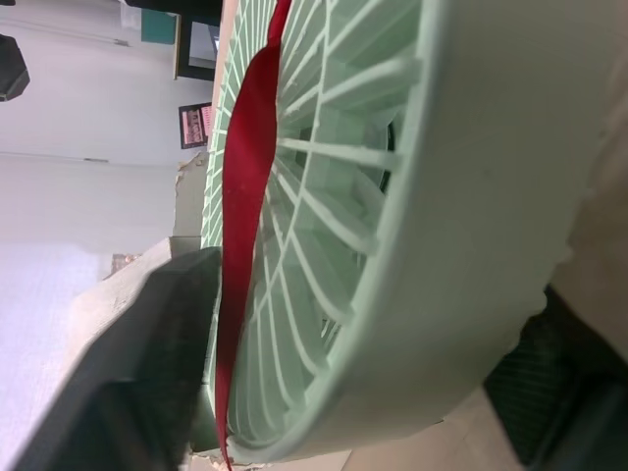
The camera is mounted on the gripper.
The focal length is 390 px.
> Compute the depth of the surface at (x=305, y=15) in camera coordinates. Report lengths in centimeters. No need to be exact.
Roughly 9 centimeters from the viewpoint.
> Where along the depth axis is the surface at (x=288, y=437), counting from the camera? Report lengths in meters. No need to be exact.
0.06 meters, roughly.
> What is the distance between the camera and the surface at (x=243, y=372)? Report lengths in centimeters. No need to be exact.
The camera is 9 centimeters from the surface at (x=243, y=372).
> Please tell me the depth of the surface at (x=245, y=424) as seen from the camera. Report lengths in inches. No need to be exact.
Estimated at 3 inches.
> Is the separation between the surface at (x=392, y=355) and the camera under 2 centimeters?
No.
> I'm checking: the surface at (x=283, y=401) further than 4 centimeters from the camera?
Yes.
